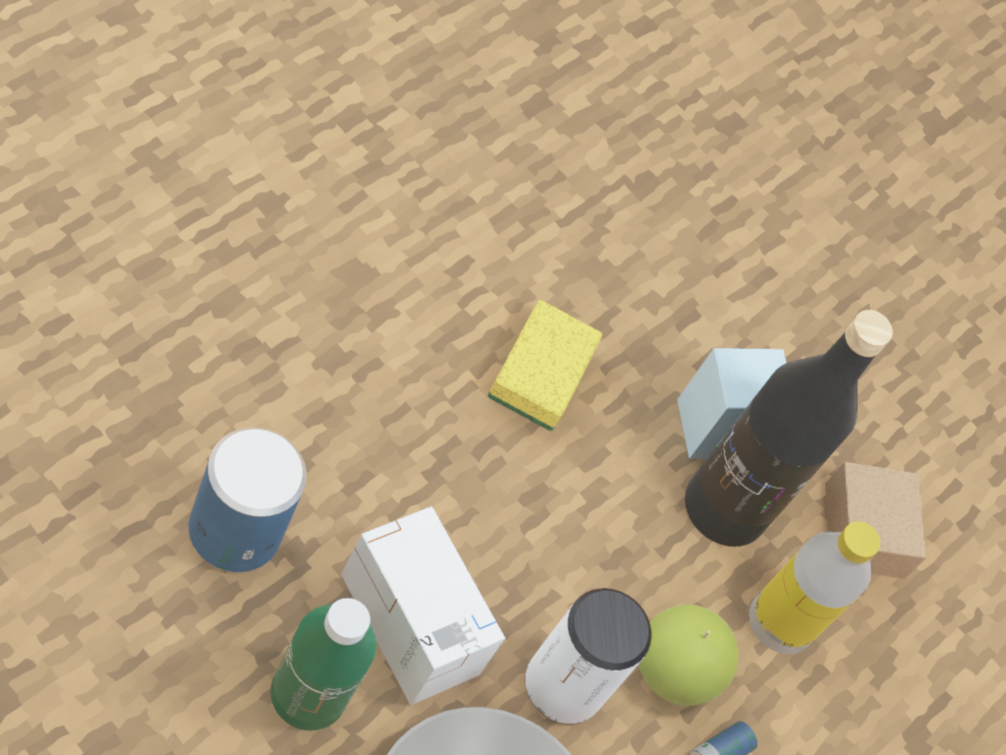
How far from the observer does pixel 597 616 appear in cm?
156.5

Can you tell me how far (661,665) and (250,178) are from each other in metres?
0.557

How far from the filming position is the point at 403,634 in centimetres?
158.9

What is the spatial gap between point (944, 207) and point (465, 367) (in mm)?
539

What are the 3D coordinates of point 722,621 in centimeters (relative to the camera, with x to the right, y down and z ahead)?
(17.3, 19.3, 165.8)

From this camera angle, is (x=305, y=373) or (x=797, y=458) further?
(x=305, y=373)

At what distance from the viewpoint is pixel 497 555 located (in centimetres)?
170.7

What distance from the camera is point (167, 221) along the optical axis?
1778mm

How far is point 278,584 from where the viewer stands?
164.2cm

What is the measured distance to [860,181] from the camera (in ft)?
6.607

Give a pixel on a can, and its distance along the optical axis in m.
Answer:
(587, 656), 1.549 m

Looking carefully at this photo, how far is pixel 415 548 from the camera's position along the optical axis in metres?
1.603

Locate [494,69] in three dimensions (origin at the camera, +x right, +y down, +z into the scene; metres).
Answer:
(-0.008, -0.287, 1.958)

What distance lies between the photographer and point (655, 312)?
187.1cm

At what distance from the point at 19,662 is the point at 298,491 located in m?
0.241

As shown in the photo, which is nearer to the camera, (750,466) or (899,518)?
(750,466)

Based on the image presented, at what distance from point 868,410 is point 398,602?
527 millimetres

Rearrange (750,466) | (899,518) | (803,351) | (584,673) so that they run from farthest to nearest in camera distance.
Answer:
(803,351)
(899,518)
(750,466)
(584,673)
